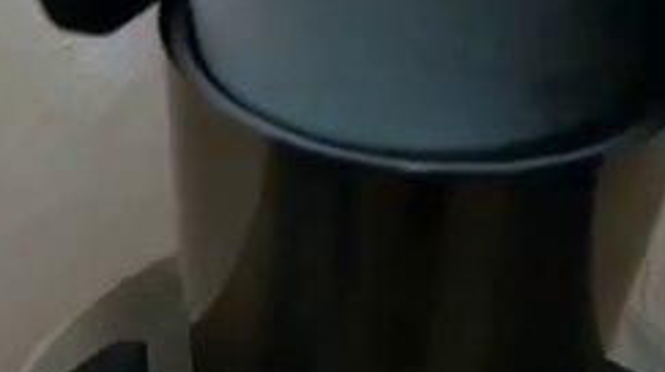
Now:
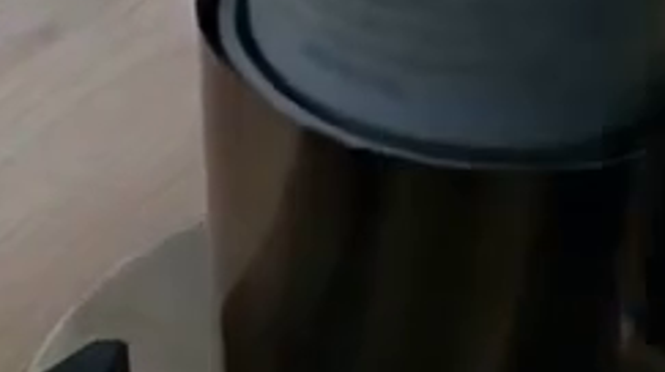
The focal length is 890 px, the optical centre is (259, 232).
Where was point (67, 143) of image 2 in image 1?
out of view
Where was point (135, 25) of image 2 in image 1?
out of view
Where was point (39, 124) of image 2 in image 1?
out of view
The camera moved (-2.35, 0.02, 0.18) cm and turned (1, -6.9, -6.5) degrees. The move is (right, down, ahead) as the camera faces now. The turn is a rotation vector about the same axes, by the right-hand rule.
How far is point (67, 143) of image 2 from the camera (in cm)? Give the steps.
Same point in image 1: out of view, so can't triangulate
Depth ~ 18.9 cm
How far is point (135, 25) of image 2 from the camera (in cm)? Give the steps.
Same point in image 1: out of view, so can't triangulate
Depth ~ 23.0 cm
